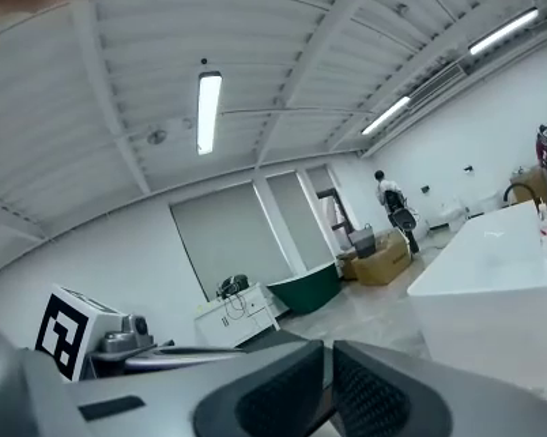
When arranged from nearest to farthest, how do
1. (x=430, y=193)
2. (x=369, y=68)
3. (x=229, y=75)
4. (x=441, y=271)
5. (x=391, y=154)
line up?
(x=441, y=271)
(x=229, y=75)
(x=369, y=68)
(x=430, y=193)
(x=391, y=154)

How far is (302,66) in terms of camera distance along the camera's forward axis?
201.4cm

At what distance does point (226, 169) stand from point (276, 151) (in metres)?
1.046

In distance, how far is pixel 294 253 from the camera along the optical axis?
3.816 metres

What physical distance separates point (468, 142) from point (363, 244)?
3.007m

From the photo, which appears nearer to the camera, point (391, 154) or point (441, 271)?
point (441, 271)

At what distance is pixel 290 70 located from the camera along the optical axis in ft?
7.128

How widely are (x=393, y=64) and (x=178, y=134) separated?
308.5 cm

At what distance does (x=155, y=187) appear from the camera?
319.2 cm

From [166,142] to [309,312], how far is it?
10.162ft

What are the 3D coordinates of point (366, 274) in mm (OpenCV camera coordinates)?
(1364, 828, 2752)

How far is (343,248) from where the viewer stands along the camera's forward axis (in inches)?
174.56

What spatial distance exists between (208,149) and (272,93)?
3.436 feet

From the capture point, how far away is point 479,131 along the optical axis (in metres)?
2.457

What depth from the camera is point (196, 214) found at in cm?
357.3

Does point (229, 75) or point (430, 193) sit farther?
point (430, 193)

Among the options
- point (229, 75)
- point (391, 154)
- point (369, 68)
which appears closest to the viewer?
point (229, 75)

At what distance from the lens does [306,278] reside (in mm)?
2926

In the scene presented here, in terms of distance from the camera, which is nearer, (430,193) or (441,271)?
(441,271)

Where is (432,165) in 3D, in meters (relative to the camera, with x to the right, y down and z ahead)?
(3.345, -1.274, 3.574)

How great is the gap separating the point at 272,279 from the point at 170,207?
213.1 cm

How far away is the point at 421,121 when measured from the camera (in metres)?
3.515

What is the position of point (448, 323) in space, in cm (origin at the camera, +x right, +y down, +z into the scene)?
(79.3, 48.8, 65.1)
